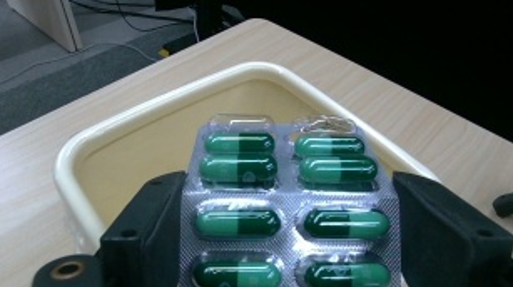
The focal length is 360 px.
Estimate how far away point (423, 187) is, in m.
0.089
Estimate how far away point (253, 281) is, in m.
0.080
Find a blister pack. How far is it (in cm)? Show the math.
Position in the image: (291, 241)
Endpoints: (181, 242), (398, 242)
Apparent span = 398 - 181 = 217 px
Real span ≈ 5.2 cm
Distance = focal length · real span / apparent span = 360 · 5.2 / 217 = 8.6 cm
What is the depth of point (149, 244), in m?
0.068
